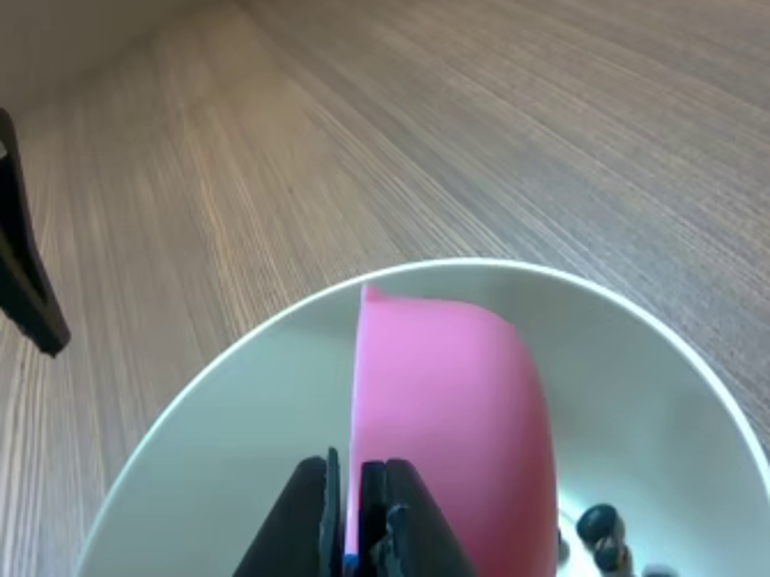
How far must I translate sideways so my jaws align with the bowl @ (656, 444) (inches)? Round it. right: 3 in
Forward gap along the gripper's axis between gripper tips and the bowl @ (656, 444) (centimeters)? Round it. 8 cm
